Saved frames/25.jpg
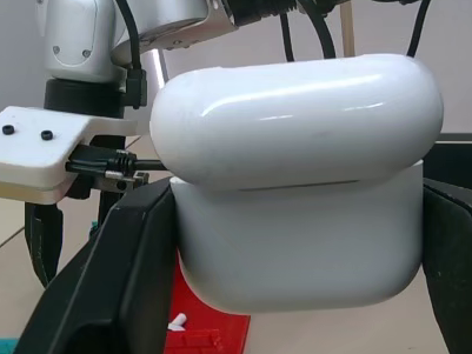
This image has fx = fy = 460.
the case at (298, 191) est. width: 1.9 inches
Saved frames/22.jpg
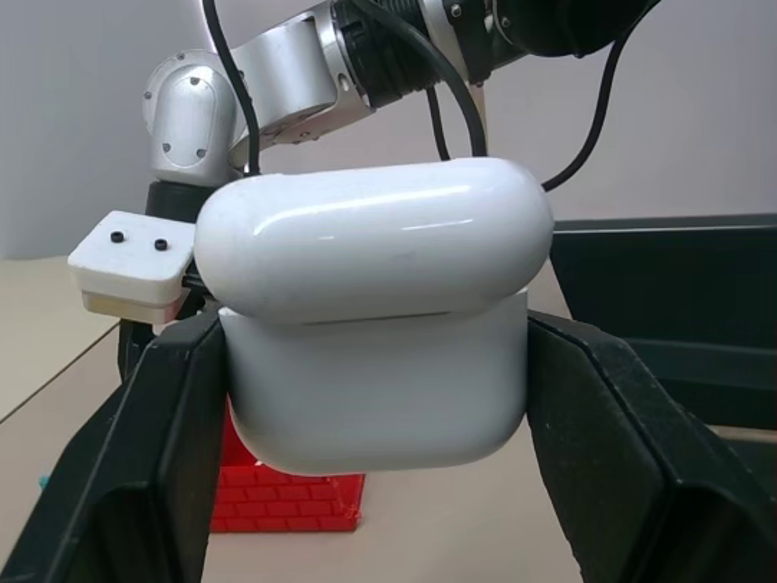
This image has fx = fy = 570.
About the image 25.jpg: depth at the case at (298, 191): 3.5 inches
